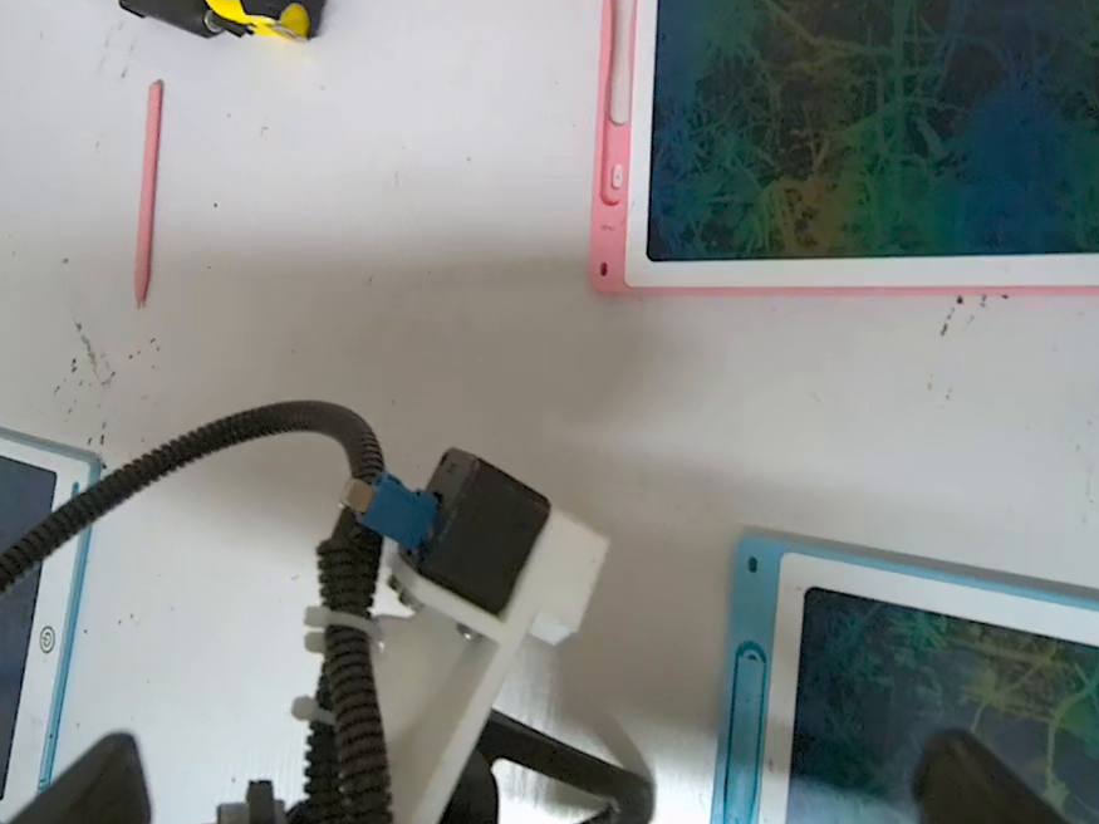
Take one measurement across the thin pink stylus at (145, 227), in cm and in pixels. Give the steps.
Real size: about 11.9 cm
Opposite edges: (140, 307), (155, 81)
Size in pixels = sqrt((155 - 140)^2 + (307 - 81)^2) = 226 px
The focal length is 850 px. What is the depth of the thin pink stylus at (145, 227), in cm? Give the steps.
Distance from the camera = focal length * real size / size in pixels = 850 * 11.9 / 226 = 44.8 cm
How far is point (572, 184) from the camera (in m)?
0.343
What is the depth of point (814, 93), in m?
0.297
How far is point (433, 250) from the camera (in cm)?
37.1
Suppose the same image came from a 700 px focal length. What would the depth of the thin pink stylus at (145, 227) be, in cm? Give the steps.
Distance from the camera = focal length * real size / size in pixels = 700 * 11.9 / 226 = 36.9 cm
